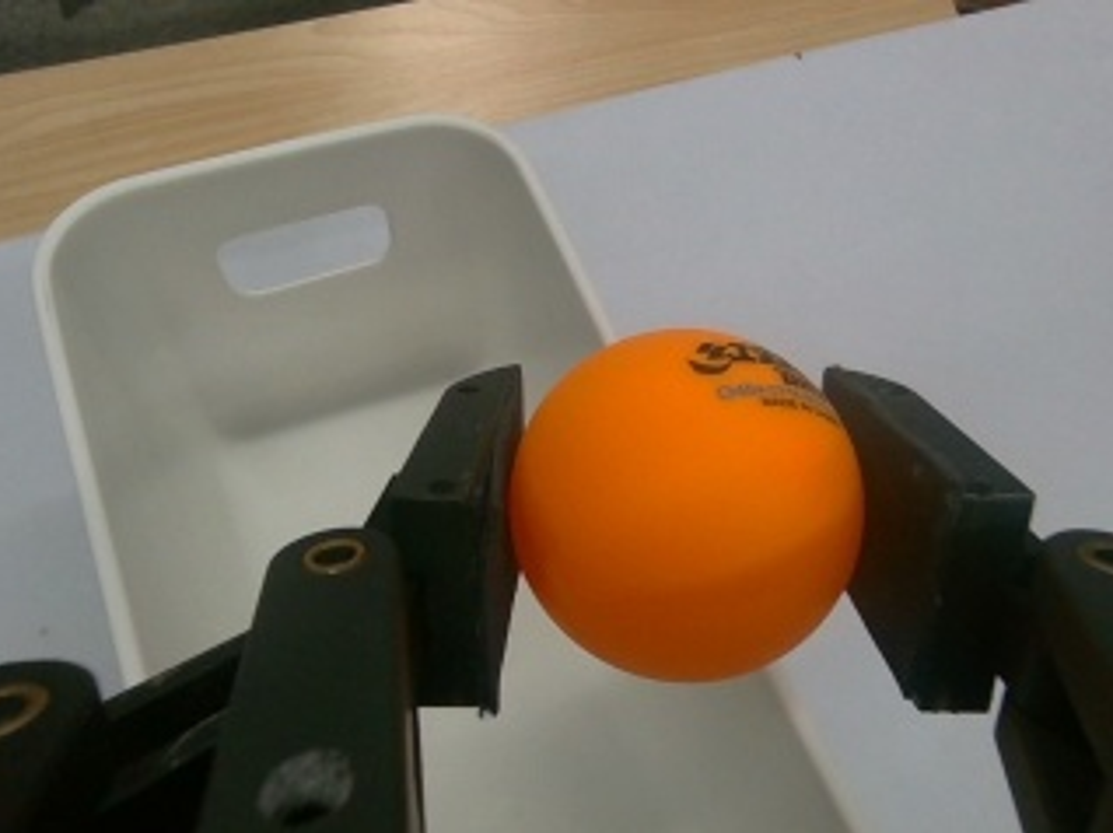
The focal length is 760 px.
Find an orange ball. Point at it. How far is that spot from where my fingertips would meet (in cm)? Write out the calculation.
Where the fingertips would meet: at (663, 433), depth ≈ 11.2 cm
Orange ball: at (684, 495), depth ≈ 8.0 cm
Ahead = object depth - fingertip depth = 8.0 - 11.2 = -3.2 cm
Right of the fingertips ≈ -0.1 cm
Down from the fingertips ≈ 0.6 cm
Total distance = √(ahead² + right² + down²) = √((-3.2)² + (-0.1)² + 0.6²) = 3.3 cm
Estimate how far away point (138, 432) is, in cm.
17.9
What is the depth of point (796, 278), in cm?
29.1
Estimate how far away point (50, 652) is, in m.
0.213
